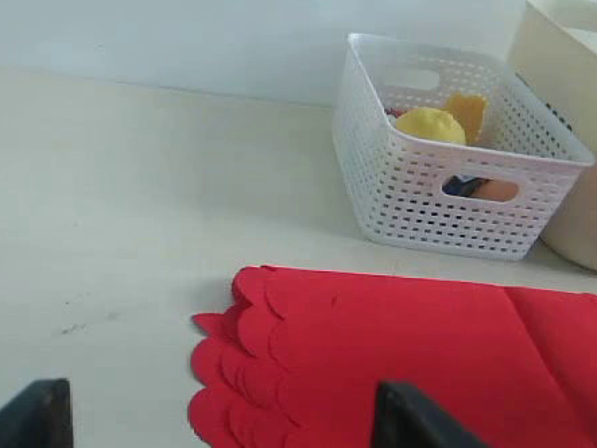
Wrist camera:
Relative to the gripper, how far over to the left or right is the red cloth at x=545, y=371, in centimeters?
right: 19.0 cm
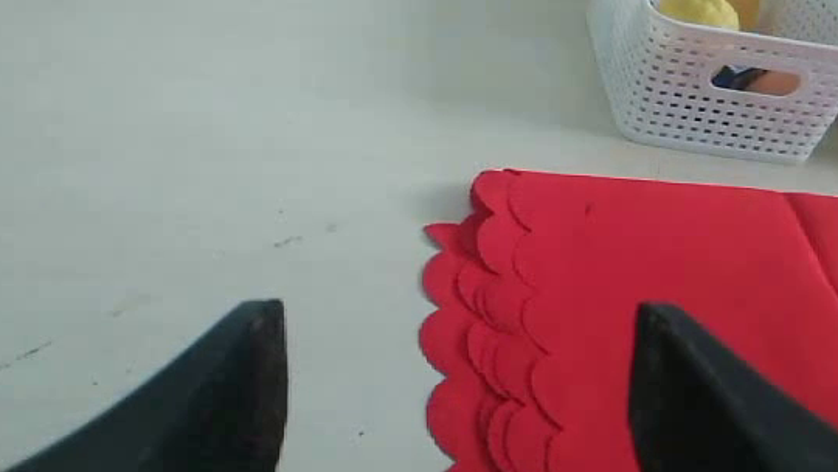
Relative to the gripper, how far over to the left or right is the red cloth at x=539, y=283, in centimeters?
right: 3.7 cm
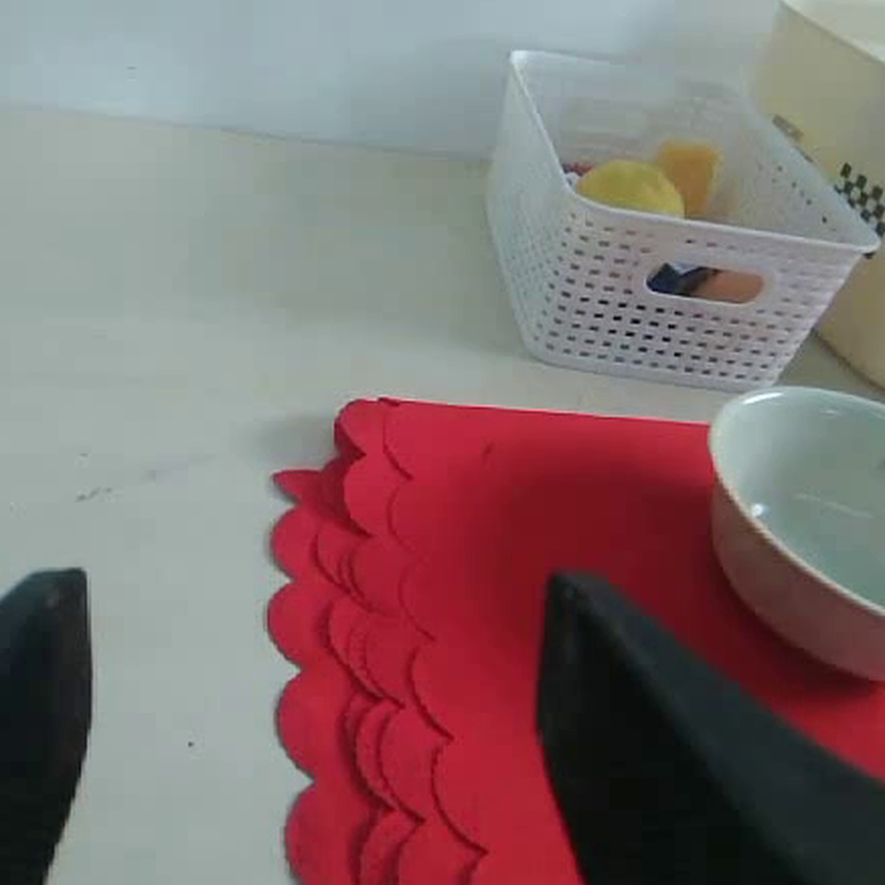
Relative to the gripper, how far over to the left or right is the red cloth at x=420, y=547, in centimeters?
right: 3.7 cm
